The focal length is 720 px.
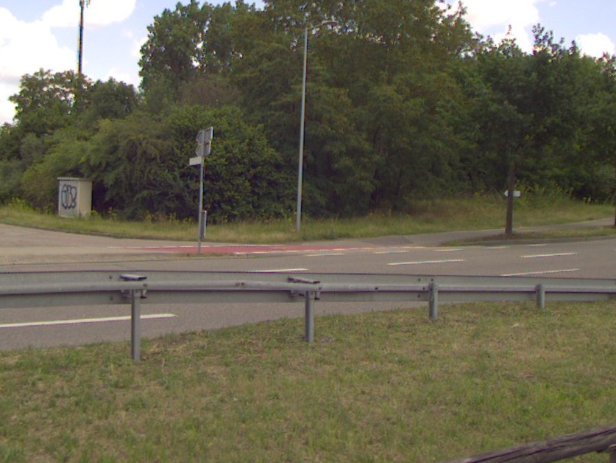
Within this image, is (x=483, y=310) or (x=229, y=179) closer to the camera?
(x=483, y=310)

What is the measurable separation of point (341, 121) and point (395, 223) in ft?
20.1

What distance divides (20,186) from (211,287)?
1496 inches

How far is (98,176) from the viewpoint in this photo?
124 feet

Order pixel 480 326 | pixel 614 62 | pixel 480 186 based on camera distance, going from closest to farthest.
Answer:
pixel 480 326 → pixel 614 62 → pixel 480 186

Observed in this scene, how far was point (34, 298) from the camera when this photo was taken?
20.7ft

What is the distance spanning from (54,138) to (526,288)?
37325 mm

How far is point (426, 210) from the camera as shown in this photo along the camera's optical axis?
3732cm

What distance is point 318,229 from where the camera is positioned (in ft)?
99.1

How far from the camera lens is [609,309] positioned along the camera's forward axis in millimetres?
9973

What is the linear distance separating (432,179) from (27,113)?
25.9m

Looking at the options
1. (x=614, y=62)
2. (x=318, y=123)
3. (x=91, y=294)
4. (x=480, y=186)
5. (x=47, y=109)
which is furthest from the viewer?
(x=480, y=186)

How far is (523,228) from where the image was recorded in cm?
3228

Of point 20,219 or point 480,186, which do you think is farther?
point 480,186

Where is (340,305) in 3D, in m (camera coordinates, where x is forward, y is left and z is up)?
(10.44, -0.42, -1.00)

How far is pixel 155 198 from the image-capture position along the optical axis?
33.7m

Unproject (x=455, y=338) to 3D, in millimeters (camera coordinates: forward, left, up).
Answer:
(7692, -1460, -1031)

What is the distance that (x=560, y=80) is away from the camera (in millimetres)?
29342

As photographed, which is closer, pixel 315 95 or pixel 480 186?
pixel 315 95

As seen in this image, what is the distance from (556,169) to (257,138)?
31.6 meters

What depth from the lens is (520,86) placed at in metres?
29.3

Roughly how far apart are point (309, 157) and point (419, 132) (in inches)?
324

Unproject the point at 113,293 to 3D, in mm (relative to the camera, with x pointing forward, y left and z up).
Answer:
(6750, 1854, -562)
